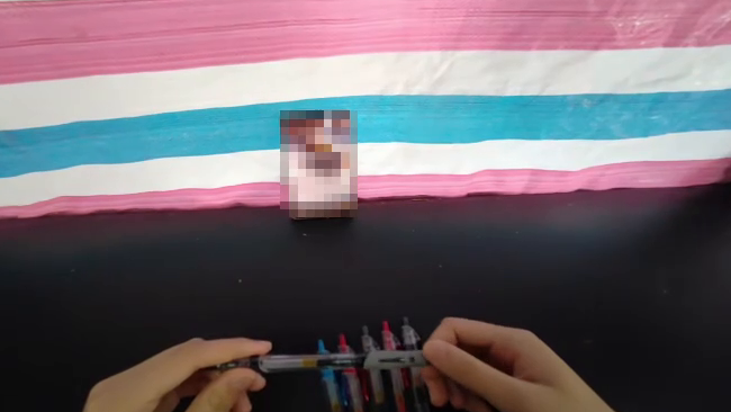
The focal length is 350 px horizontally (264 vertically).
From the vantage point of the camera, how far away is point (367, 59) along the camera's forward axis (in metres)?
0.303

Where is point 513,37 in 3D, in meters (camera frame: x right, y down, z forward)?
(0.133, -0.198, 0.299)

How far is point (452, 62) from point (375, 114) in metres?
0.099

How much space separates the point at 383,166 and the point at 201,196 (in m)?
0.226

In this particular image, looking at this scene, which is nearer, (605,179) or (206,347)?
(206,347)

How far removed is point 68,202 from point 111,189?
5.9 centimetres

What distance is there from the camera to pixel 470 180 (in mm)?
455

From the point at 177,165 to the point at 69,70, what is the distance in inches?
6.45

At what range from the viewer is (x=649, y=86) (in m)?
0.363

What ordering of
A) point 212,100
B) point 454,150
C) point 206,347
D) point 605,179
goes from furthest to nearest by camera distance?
point 605,179 → point 454,150 → point 212,100 → point 206,347

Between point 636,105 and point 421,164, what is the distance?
23.3 centimetres

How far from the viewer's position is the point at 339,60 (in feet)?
0.978

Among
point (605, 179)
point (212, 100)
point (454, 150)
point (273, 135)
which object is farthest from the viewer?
point (605, 179)

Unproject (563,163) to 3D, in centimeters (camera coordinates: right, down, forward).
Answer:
(23.9, -7.1, 44.9)

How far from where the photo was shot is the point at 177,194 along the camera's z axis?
0.397m

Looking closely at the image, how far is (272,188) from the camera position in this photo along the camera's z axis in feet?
1.381

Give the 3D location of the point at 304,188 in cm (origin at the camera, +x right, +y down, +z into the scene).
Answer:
(-7.3, -2.7, 40.6)

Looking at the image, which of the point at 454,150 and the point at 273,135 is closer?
the point at 273,135

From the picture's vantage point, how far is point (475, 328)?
25.3 cm

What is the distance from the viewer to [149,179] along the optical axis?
1.237 ft

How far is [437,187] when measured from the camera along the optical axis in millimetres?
454

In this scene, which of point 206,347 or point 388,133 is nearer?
point 206,347

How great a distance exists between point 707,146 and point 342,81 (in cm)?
48.0
